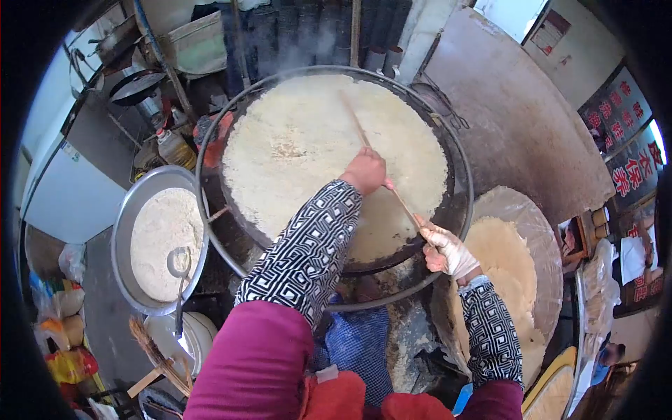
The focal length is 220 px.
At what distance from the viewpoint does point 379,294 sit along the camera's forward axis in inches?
36.43

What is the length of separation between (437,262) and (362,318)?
0.229 meters

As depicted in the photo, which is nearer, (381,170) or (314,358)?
(381,170)

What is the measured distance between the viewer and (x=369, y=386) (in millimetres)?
371

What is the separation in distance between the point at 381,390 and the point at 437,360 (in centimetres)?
59.5

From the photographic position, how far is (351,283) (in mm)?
906

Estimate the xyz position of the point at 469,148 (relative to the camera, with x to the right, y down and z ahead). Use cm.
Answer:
(69.5, -38.2, 98.4)

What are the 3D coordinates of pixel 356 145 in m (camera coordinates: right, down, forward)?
(0.036, -0.183, 0.526)

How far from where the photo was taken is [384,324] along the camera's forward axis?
20.26 inches

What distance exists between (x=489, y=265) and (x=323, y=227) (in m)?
0.742

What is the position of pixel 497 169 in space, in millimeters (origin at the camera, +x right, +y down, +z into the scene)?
(809, -255, 889)

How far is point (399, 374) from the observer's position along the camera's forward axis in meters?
0.803

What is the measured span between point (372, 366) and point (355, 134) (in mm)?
574

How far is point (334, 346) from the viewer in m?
0.455

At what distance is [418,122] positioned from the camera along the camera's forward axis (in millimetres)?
584

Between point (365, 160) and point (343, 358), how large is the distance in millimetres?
440

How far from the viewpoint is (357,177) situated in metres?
0.403

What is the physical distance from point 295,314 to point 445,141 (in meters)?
0.636

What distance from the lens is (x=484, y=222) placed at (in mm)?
748
